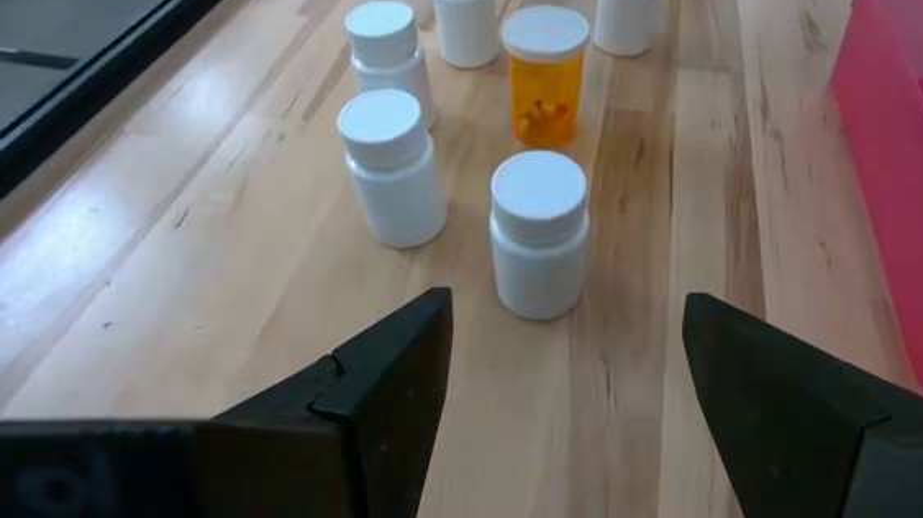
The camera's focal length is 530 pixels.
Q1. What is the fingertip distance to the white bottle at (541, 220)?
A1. 8cm

